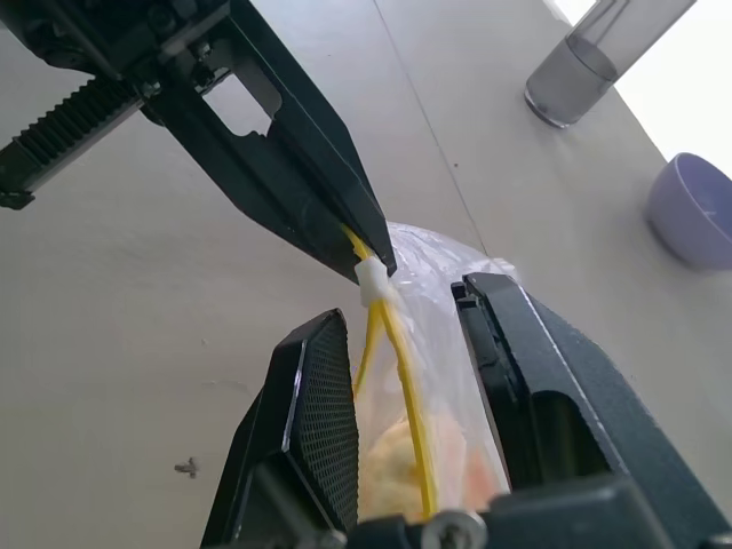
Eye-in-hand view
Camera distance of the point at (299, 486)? 6.5 cm
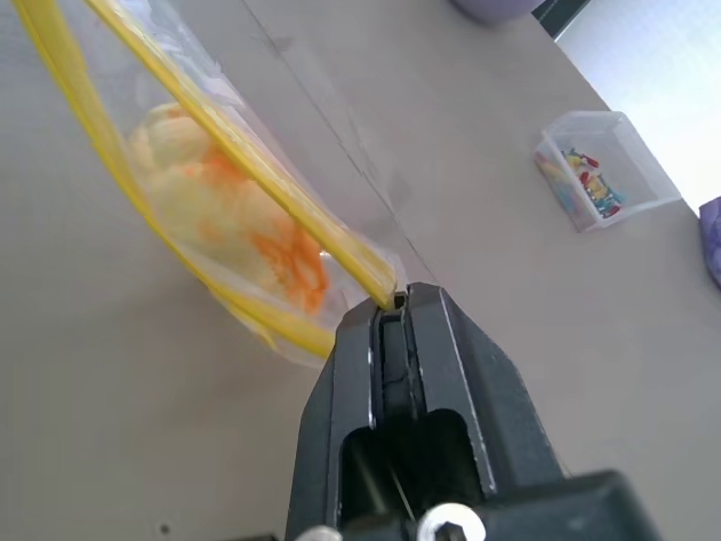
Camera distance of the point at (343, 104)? 33.0 cm
